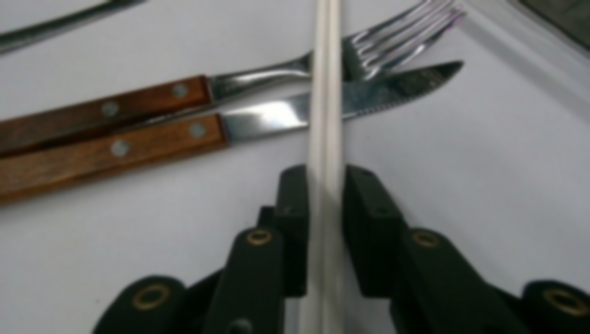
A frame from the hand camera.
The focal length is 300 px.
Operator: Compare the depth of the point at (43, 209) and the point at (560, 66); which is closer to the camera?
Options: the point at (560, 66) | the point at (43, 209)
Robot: the point at (43, 209)
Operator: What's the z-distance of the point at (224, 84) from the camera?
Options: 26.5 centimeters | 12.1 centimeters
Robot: 12.1 centimeters
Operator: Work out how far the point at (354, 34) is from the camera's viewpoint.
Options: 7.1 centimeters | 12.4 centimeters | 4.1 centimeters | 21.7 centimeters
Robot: 12.4 centimeters
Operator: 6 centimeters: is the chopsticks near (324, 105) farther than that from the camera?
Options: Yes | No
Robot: Yes
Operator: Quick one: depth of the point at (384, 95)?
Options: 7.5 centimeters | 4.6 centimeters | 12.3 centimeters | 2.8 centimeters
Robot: 12.3 centimeters
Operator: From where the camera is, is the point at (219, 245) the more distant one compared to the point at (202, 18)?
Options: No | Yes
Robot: No
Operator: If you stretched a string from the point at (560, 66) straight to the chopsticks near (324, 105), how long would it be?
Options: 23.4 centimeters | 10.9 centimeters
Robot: 10.9 centimeters
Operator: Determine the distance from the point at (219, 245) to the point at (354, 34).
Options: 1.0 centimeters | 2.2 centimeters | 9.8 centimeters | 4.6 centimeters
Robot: 9.8 centimeters
